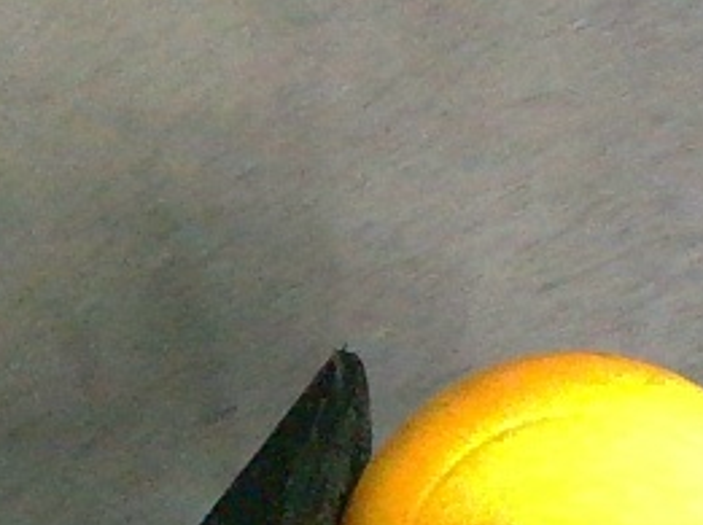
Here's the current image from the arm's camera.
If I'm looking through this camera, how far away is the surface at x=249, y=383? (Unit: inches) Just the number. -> 12
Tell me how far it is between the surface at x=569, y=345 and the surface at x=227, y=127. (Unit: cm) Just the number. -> 14
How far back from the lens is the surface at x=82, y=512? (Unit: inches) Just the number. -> 12
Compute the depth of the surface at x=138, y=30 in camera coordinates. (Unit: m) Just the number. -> 0.40
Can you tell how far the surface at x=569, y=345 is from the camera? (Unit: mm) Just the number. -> 311
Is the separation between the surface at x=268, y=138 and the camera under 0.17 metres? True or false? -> False.
